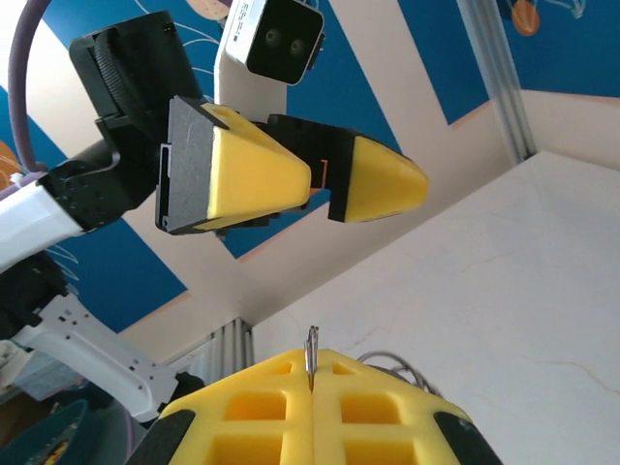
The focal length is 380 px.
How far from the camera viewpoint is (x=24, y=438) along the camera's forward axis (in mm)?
802

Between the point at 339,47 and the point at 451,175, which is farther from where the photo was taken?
the point at 451,175

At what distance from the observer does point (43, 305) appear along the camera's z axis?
435mm

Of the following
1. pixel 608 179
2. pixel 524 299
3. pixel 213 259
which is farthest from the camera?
pixel 213 259

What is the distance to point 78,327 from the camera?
0.456m

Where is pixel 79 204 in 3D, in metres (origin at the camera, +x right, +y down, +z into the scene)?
(-0.177, -0.021, 0.293)

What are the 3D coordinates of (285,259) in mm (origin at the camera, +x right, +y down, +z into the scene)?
(-49, 58, 827)

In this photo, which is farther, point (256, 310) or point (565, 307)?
point (256, 310)

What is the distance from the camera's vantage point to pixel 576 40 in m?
0.556

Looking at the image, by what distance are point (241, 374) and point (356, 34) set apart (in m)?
0.719

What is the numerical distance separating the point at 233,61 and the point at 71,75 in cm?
56.1

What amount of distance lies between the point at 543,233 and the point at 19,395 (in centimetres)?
150.1

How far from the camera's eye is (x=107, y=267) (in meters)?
0.762

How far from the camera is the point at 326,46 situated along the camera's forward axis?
2.219 feet

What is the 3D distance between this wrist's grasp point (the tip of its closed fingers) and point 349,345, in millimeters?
555

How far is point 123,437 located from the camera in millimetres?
712

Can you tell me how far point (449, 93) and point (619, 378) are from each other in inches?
22.00

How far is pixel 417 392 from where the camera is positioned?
7.0cm

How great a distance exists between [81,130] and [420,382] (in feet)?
2.226

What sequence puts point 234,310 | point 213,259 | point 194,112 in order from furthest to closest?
point 234,310, point 213,259, point 194,112

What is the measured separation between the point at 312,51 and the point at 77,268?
28.56 inches

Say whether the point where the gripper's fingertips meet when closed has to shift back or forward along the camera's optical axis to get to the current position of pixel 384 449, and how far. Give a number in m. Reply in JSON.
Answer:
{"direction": "back", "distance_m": 0.035}

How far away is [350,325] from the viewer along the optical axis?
657 millimetres

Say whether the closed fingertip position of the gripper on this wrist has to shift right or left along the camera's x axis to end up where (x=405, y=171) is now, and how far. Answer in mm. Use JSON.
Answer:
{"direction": "right", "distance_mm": 56}

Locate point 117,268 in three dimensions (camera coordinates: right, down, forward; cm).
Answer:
(-38.5, 7.3, 76.6)

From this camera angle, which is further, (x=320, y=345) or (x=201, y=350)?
(x=201, y=350)

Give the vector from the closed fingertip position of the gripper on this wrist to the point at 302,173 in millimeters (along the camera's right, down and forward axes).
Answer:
(-3, -56, 50)
